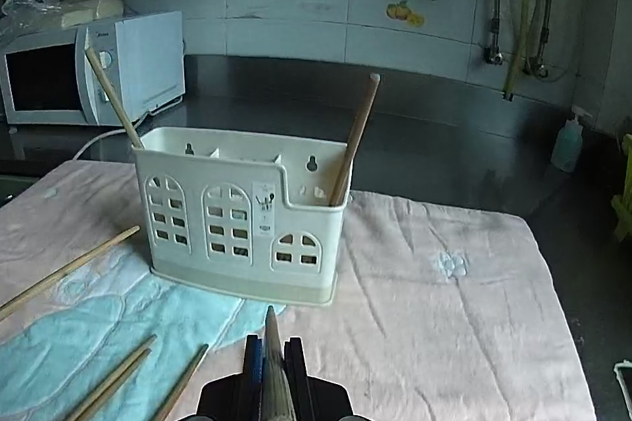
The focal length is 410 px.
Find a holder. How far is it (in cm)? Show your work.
Pixel: (204, 228)
Edges: (228, 293), (245, 133)
Apparent size = √((245 - 228)² + (293 - 133)²) = 161 px
Physical size ≈ 15.5 cm
Depth = focal length · physical size / apparent size = 410 · 15.5 / 161 = 39.5 cm
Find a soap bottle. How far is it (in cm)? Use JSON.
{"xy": [569, 143], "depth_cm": 74.0}
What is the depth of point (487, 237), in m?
0.48
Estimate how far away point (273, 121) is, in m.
0.90
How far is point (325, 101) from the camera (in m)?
1.03
